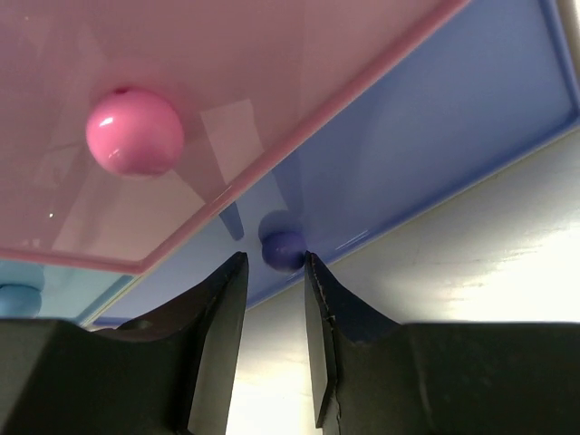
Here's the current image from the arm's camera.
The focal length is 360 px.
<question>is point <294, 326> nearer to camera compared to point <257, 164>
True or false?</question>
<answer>False</answer>
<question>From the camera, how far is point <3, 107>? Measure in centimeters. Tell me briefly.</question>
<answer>Its depth is about 8.3 cm.</answer>
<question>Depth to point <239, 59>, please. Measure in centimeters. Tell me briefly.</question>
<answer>About 8.4 cm.</answer>
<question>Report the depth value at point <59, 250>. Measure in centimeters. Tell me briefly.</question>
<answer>That's 12.9 cm.</answer>
